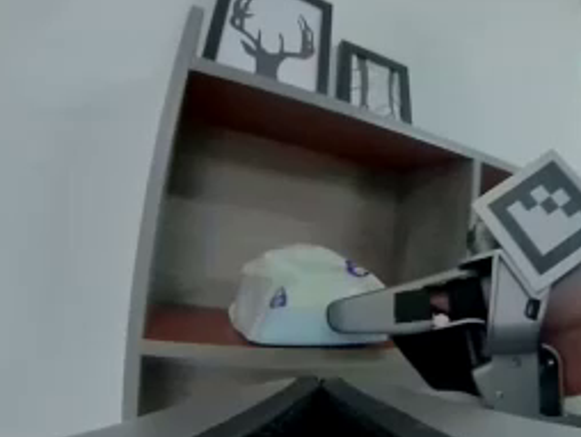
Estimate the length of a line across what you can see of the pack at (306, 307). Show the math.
Actual span ≈ 8.6 cm
Edge pixels: (306, 245), (306, 346)
Apparent span = 346 − 245 = 101 px
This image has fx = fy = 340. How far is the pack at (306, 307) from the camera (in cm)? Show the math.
Depth = focal length × actual span ÷ apparent span = 340 × 8.6 ÷ 101 = 29.0 cm
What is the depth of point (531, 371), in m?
0.17
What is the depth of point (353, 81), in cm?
43.3
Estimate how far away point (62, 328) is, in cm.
30.3
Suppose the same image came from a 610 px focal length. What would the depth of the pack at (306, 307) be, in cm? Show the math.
Depth = focal length × actual span ÷ apparent span = 610 × 8.6 ÷ 101 = 51.9 cm
